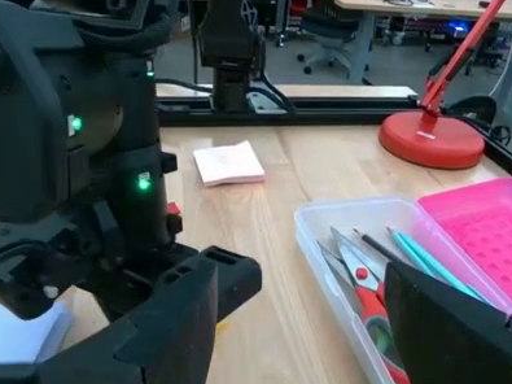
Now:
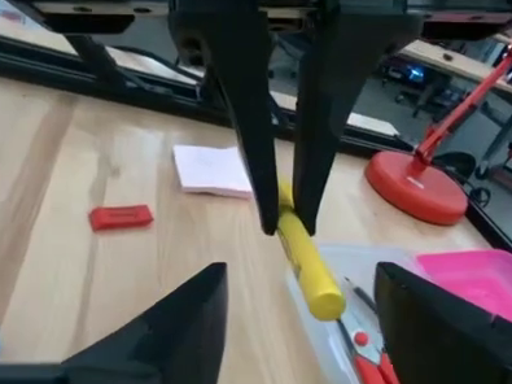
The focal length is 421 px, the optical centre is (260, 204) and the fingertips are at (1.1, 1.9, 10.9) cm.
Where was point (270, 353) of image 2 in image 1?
[283, 296]
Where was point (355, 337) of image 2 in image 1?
[356, 272]
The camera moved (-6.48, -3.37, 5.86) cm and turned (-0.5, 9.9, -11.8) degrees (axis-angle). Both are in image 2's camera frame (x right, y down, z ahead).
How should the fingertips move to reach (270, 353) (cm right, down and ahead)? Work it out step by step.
Same point in image 1: (283, 296)
Lens distortion: small
Corrected for the turn = (283, 296) rotated by (0.5, -9.9, 11.8) degrees = (191, 288)
Parallax in x = 191 − 270 = -79 px
Pixels from centre = 191 − 260 = -69 px
Depth = (focal length × move right − pixels from centre × move ahead) ÷ parallax = (421 × (-6.48) − (-69) × 5.86) ÷ (-79) = (-2728.08 − (-404.34)) ÷ (-79) = -2323.74 ÷ (-79) = 29.4 cm
Right of the camera = (x − centre x) × depth ÷ focal length = (270 − 260) × 29.4 ÷ 421 = 0.7 cm
Down from the camera = (y − centre y) × depth ÷ focal length = (353 − 204) × 29.4 ÷ 421 = 10.4 cm
Offset = (right, down, depth) − fingertips = (0.7, 10.4, 29.4) − (1.1, 1.9, 10.9) = (-0.4, 8.5, 18.5) cm
Between the fingers? no
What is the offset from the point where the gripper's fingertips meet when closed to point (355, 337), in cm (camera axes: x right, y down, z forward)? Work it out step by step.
Same point in image 1: (356, 272)
Lens distortion: small
Corrected for the turn = (356, 272) rotated by (0.5, -9.9, 11.8) degrees = (267, 277)
Parallax in x = 267 − 355 = -88 px
Pixels from centre = 267 − 260 = 7 px
Depth = (focal length × move right − pixels from centre × move ahead) ÷ parallax = (421 × (-6.48) − 7 × 5.86) ÷ (-88) = (-2728.08 − 41.02) ÷ (-88) = -2769.1 ÷ (-88) = 31.5 cm
Right of the camera = (x − centre x) × depth ÷ focal length = (355 − 260) × 31.5 ÷ 421 = 7.1 cm
Down from the camera = (y − centre y) × depth ÷ focal length = (337 − 204) × 31.5 ÷ 421 = 10.0 cm
Offset = (right, down, depth) − fingertips = (7.1, 10.0, 31.5) − (1.1, 1.9, 10.9) = (6.0, 8.1, 20.6) cm
Between the fingers? no
